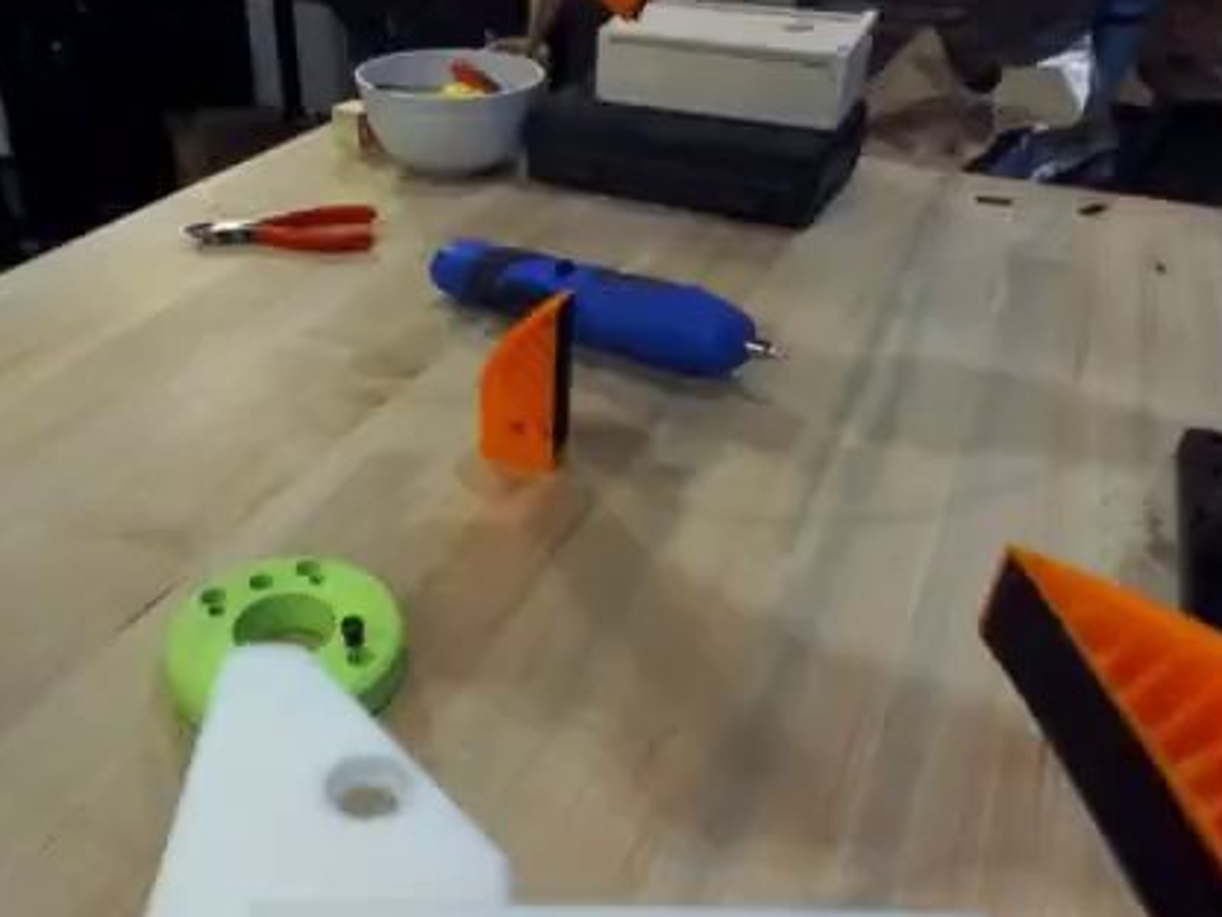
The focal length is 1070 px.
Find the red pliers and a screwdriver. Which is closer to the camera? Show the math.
Red pliers: at (327, 227), depth ≈ 77.4 cm
Screwdriver: at (656, 321), depth ≈ 58.1 cm
Compare the depths: 58.1 < 77.4
Closer to the camera: screwdriver
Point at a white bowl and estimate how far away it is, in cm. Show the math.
Location: (453, 136)
Edge pixels: (368, 113), (524, 113)
Size in pixels = 524 - 368 = 156 px
Physical size ≈ 12.2 cm
Distance from the camera = focal length · physical size / size in pixels = 1070 · 12.2 / 156 = 83.7 cm
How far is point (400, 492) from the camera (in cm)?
50.7
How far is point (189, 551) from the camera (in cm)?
47.2
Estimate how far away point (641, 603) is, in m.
0.442
